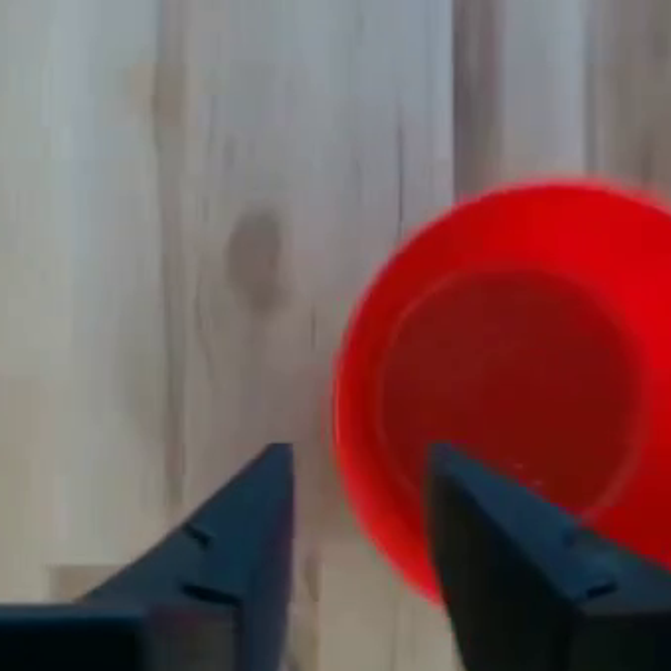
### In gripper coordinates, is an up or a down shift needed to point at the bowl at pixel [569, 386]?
Down

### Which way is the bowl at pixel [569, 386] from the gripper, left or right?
Right

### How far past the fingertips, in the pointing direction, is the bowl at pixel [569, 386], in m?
~0.083 m

